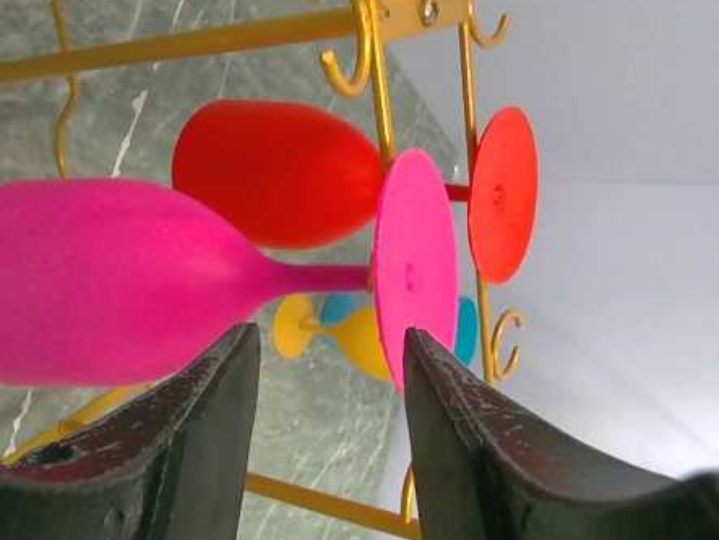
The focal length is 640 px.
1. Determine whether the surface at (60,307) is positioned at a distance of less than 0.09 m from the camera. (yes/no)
No
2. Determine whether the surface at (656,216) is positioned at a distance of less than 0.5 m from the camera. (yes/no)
No
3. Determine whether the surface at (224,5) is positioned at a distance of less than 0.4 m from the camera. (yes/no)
No
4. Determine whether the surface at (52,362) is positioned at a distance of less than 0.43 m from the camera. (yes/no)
Yes
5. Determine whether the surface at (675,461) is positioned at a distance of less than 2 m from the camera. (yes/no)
Yes
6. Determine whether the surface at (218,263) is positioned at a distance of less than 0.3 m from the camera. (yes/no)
Yes
